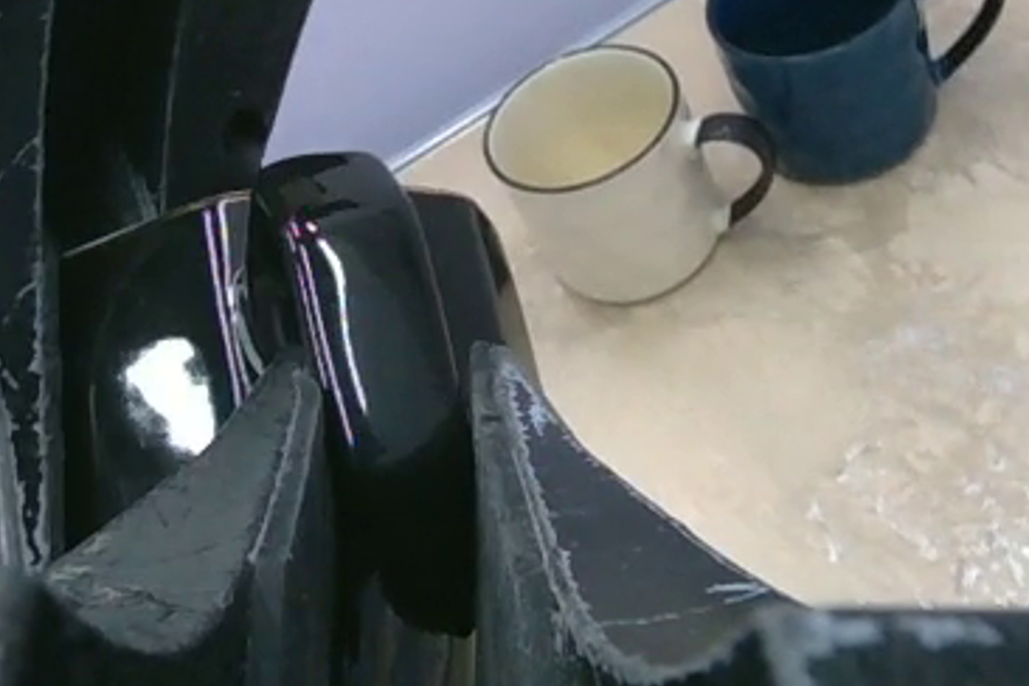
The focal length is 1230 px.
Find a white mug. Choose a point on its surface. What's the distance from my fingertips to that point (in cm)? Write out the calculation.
Where the fingertips would meet: at (400, 438), depth: about 14.8 cm
White mug: at (580, 127), depth: about 56.3 cm
Ahead = object depth - fingertip depth = 56.3 - 14.8 = 41.5 cm
Right of the fingertips: about 7.7 cm
Down from the fingertips: about -7.0 cm
Total distance = sqrt(ahead^2 + right^2 + down^2) = sqrt(41.5^2 + 7.7^2 + (-7.0)^2) = 42.8 cm
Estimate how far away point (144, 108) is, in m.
0.170
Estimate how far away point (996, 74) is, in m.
0.558
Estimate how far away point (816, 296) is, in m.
0.523
